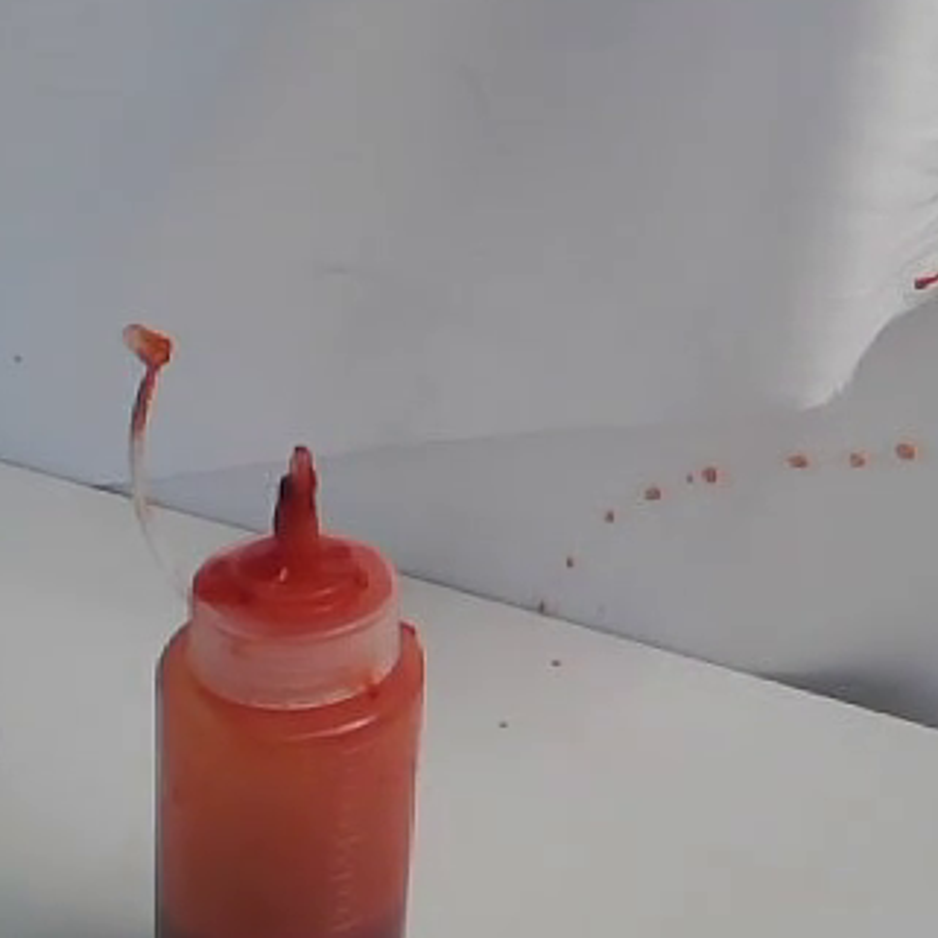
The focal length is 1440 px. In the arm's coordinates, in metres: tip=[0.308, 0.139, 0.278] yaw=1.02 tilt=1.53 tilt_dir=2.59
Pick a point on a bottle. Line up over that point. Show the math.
Bottle: pixel (287, 819)
Going straight down, the gripper lands: below the picture
Offset right in the picture ≈ -0.044 m
Offset up in the picture ≈ 0.189 m
Picture right, in the arm's axes = (cos(yaw), sin(yaw)) = (cos(1.02), sin(1.02)) = (0.523, 0.852)
Picture up, in the arm's axes = (-sin(yaw), cos(yaw)) = (-0.852, 0.523)
Move = offset right · picture right + offset up · picture up = -0.044 · (0.523, 0.852) + 0.189 · (-0.852, 0.523) = (-0.184, 0.061) m
New position = tip + move = (0.308, 0.139) + (-0.184, 0.061) = (0.124, 0.200) m
Length of the move = √((-0.184)² + 0.061²) = 0.194 m
Already lined up (within 0.02 m)? 0.194 ≥ 0.02, so no
